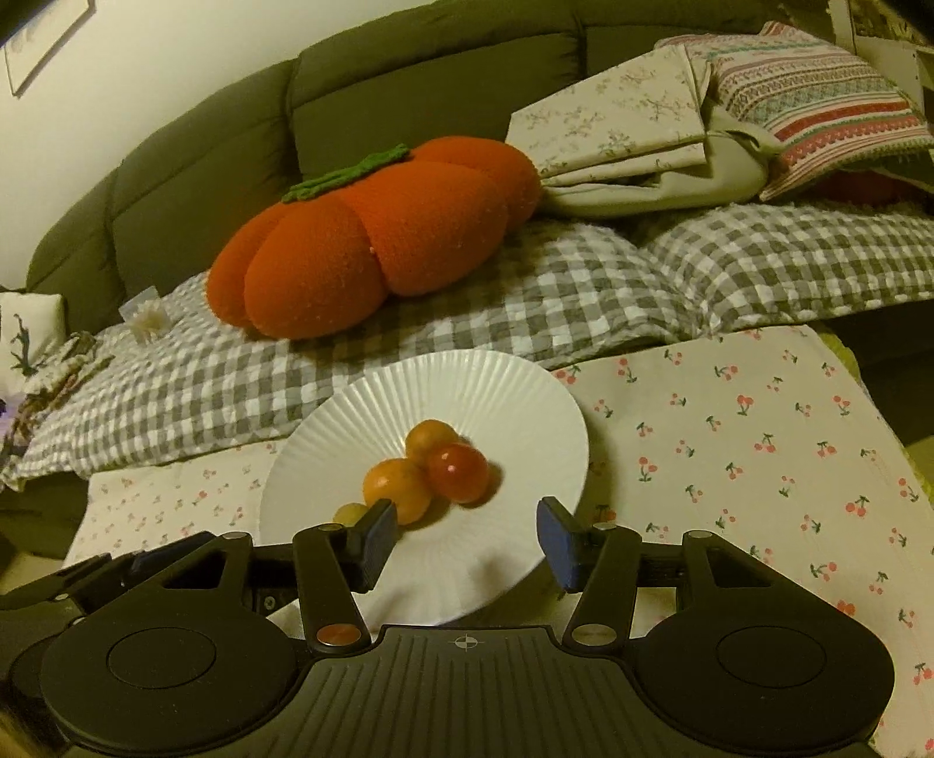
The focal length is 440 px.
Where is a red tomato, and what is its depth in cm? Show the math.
Position in the image: (459, 472)
Edge pixels: (427, 473), (489, 473)
Span in the image = 489 - 427 = 62 px
Real span ~ 3.7 cm
Depth = focal length * real span / span in the image = 440 * 3.7 / 62 = 26.3 cm
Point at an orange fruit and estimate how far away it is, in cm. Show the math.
Position in the image: (397, 480)
Edge pixels: (368, 471), (428, 505)
Span in the image = sqrt((428 - 368)**2 + (505 - 471)**2) = 69 px
Real span ~ 4.1 cm
Depth = focal length * real span / span in the image = 440 * 4.1 / 69 = 26.1 cm
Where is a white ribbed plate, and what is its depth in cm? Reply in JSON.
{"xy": [452, 564], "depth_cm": 22.0}
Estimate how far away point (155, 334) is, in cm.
53.3
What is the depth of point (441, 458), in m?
0.252
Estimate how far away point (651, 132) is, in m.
0.374
